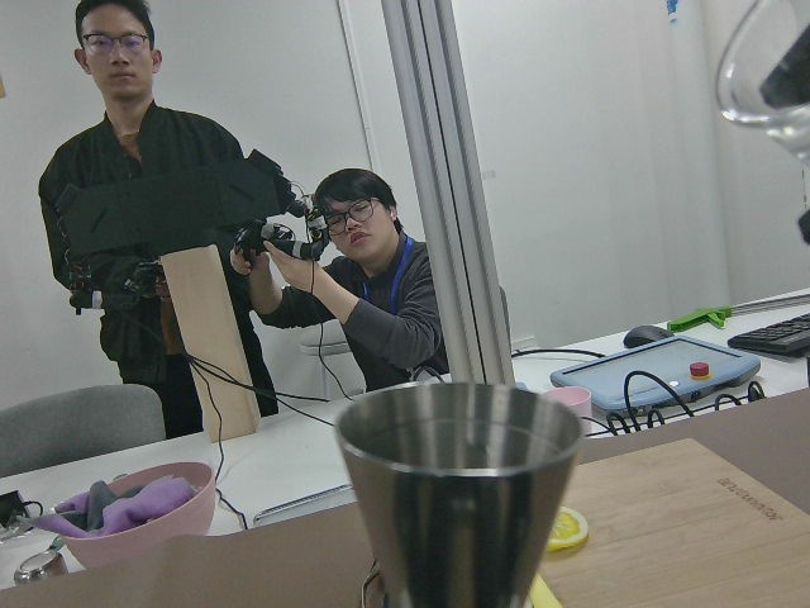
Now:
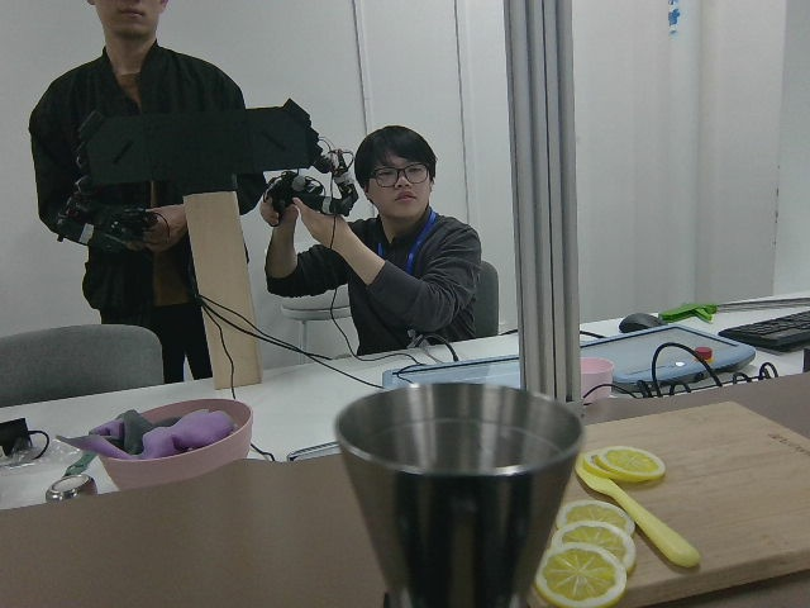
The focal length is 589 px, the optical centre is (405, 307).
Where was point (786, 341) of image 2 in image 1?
[796, 346]
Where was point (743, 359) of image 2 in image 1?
[745, 371]
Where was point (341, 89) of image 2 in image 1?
[341, 122]
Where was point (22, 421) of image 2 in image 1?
[15, 493]
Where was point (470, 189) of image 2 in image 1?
hidden
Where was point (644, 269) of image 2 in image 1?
[675, 268]
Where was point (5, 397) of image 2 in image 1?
[19, 463]
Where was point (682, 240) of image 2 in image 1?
[710, 234]
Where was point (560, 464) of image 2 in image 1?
on the gripper
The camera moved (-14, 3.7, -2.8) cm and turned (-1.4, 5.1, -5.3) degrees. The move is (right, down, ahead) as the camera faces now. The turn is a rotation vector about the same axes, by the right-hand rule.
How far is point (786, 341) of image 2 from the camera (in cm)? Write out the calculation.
In image 1: (796, 346)
Lens distortion: small
Without the rotation = (796, 346) rotated by (1.4, -5.1, 5.3) degrees = (720, 362)
Shift in x = 720 - 786 = -66 px
Pixels from centre = 720 - 405 = 315 px
Depth = (focal length * move right - pixels from centre * move ahead) / shift = (589 * (-14) - 315 * (-2.8)) / (-66) = (-8246 - (-882)) / (-66) = -7364 / (-66) = 111.6 cm
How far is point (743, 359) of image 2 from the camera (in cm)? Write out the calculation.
In image 1: (745, 371)
Lens distortion: small
Without the rotation = (745, 371) rotated by (1.4, -5.1, 5.3) degrees = (671, 381)
Shift in x = 671 - 743 = -72 px
Pixels from centre = 671 - 405 = 266 px
Depth = (focal length * move right - pixels from centre * move ahead) / shift = (589 * (-14) - 266 * (-2.8)) / (-72) = (-8246 - (-744.8)) / (-72) = -7501.2 / (-72) = 104.2 cm
